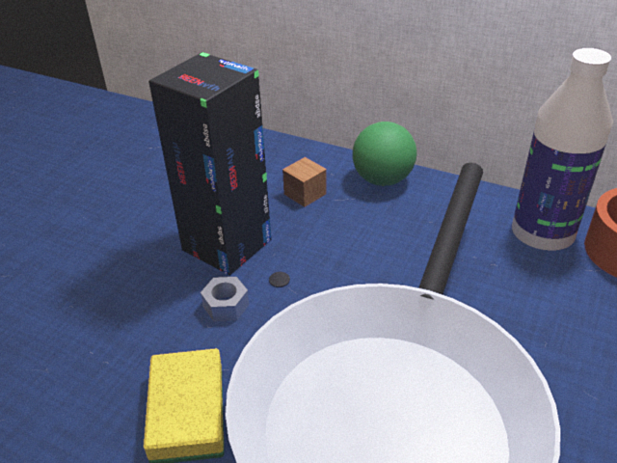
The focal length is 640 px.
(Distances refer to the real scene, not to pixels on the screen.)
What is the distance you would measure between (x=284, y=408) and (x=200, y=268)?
7.69 inches

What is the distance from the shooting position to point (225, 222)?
0.602 m

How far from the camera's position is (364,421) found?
1.668ft

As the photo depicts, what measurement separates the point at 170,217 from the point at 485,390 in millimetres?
386

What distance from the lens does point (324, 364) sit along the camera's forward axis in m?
0.552

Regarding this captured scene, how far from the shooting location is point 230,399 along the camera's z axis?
0.477 m

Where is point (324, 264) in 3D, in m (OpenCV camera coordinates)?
(0.016, 0.034, 0.655)

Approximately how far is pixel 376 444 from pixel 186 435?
0.145 metres

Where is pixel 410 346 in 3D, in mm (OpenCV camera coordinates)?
(89, 101, 566)

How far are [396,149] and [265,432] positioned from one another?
1.143ft

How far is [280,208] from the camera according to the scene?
728 millimetres

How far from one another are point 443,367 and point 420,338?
0.032 meters

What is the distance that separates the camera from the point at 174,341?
579mm

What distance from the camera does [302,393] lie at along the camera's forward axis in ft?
1.737

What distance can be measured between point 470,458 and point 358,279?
8.25 inches

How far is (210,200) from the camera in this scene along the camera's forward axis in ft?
1.938

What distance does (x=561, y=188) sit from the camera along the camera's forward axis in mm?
616

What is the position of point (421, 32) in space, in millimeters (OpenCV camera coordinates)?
(174, -307, 995)
